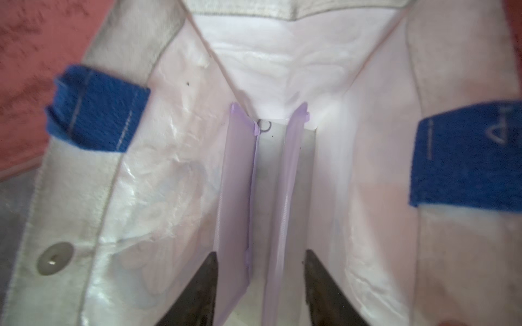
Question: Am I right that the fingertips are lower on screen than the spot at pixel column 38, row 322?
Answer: No.

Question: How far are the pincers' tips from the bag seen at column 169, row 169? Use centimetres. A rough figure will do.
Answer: Distance from the claw tips to the bag seen at column 169, row 169 is estimated at 9 centimetres.

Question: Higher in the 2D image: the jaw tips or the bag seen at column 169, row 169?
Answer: The bag seen at column 169, row 169 is higher in the 2D image.

